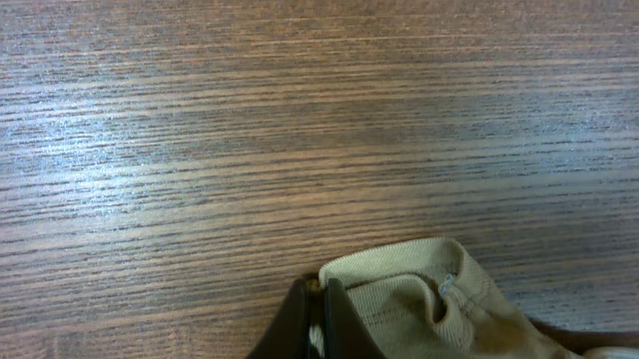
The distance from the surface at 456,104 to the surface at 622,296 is 8.9 cm.
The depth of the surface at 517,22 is 10.3 cm.
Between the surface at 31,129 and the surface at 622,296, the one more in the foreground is the surface at 31,129.
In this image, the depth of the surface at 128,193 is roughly 9.4 cm.
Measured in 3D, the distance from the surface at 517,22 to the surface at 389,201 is 7.1 cm.
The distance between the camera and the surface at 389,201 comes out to 10.1 cm.
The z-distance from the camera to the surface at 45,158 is 9.1 cm.
